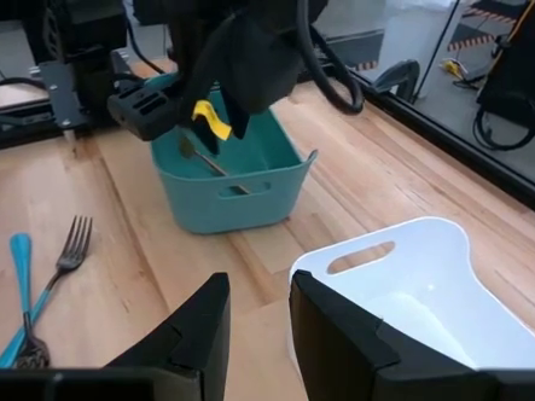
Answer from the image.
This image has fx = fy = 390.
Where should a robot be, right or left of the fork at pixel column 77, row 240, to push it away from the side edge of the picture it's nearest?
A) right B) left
B
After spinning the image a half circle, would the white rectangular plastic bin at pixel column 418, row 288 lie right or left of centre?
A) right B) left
B
